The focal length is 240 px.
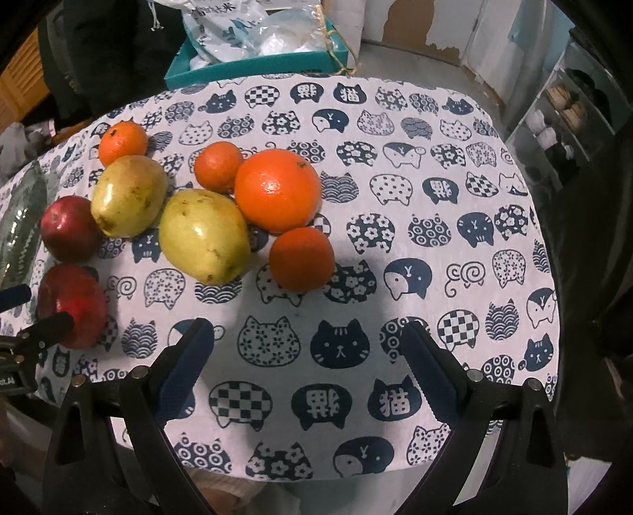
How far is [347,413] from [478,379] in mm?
100

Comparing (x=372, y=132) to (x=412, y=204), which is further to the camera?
(x=372, y=132)

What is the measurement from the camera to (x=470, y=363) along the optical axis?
147 mm

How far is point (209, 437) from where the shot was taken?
116 mm

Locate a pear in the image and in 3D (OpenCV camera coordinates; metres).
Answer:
(205, 235), at (-0.059, -0.012, 0.135)

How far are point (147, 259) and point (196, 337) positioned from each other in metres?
0.14

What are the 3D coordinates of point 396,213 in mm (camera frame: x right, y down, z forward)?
(79, -37, 201)

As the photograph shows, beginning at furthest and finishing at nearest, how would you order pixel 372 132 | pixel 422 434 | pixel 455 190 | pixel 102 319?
pixel 372 132 → pixel 455 190 → pixel 102 319 → pixel 422 434

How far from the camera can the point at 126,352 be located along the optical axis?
150 millimetres

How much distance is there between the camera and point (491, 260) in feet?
0.56

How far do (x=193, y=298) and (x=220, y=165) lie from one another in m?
0.11

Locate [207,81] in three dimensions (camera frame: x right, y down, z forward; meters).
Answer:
(-0.179, -0.319, 0.335)

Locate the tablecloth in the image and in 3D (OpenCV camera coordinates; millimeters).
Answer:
[455, 189], at (147, -65, 201)

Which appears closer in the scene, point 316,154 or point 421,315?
point 421,315

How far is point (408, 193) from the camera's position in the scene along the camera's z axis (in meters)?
0.21

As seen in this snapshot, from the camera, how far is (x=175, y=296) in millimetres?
175

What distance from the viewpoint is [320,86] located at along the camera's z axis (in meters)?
0.23

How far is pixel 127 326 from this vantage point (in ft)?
0.53

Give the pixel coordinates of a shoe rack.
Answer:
(569,115)

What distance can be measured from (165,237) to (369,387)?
0.17m
